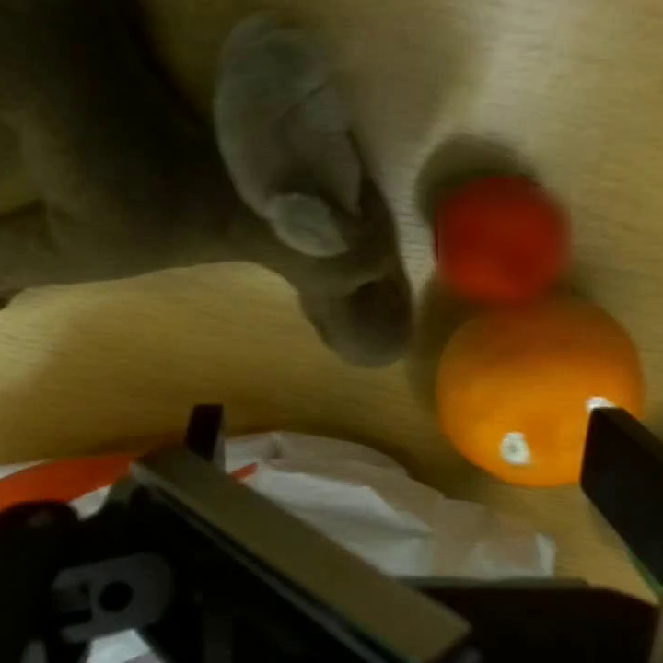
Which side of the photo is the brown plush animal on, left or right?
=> Left
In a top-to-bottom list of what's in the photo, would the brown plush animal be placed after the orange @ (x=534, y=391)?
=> No
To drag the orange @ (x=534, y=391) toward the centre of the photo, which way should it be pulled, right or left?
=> Left
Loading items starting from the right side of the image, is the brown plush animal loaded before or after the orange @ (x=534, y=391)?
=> After
